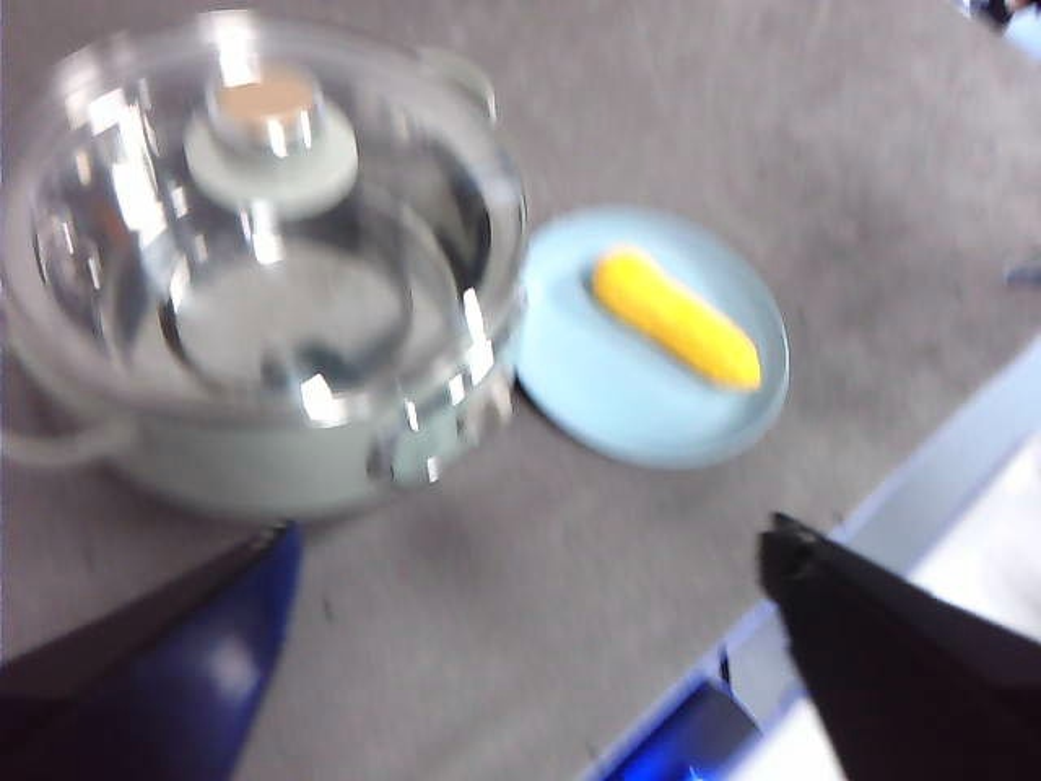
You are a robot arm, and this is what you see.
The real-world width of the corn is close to 4.2 cm.
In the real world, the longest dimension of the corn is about 13.4 cm.
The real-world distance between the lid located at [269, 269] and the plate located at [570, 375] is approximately 19.6 cm.
